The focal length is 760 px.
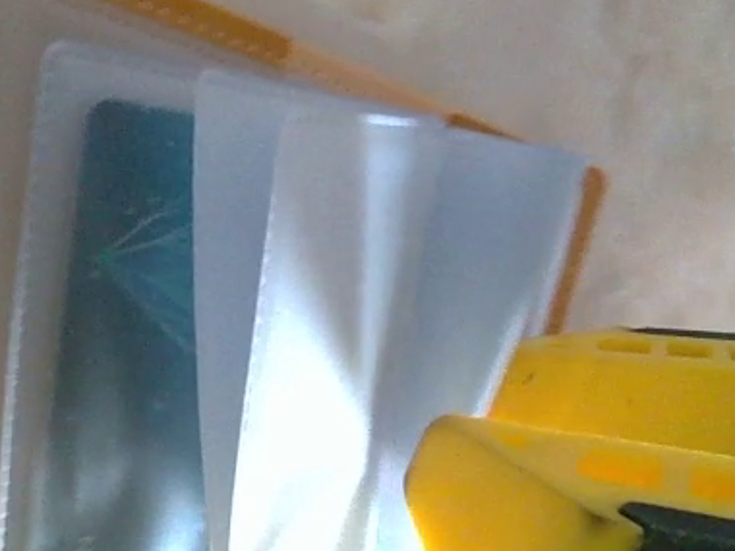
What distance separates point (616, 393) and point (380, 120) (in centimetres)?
7.0

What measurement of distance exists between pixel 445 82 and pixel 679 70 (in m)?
0.108

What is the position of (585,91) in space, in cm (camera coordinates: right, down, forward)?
(5.0, -4.2, 18.4)

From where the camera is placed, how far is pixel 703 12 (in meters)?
0.224

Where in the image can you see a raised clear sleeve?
(298, 428)

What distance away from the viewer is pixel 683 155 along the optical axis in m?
0.240

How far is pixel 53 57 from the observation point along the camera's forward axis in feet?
0.280

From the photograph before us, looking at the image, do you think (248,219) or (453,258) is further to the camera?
(453,258)

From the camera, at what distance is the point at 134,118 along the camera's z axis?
0.309 feet

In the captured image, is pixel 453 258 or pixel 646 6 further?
pixel 646 6

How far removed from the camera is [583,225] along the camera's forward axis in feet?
0.649

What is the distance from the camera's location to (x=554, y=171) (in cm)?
17.2

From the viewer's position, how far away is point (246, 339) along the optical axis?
0.114 m

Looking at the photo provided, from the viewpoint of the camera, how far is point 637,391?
0.150 metres

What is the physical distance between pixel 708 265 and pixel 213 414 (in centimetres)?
22.6

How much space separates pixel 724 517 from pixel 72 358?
0.263ft

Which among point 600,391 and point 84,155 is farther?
point 600,391

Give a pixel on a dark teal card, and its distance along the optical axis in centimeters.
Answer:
(132,329), 10.0 centimeters

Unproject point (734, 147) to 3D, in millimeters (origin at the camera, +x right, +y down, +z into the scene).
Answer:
(122, -42, 271)
